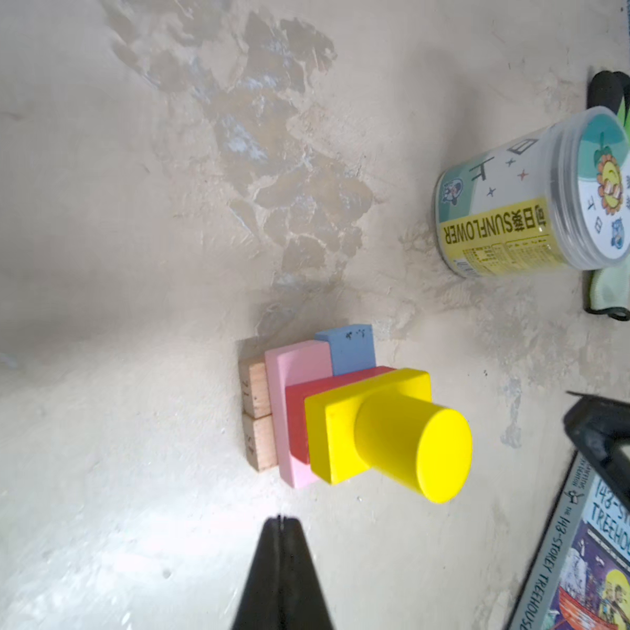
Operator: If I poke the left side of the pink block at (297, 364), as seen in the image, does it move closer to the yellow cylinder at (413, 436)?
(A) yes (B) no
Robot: (A)
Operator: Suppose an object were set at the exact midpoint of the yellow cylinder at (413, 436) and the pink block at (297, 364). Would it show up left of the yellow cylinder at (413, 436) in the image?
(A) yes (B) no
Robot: (A)
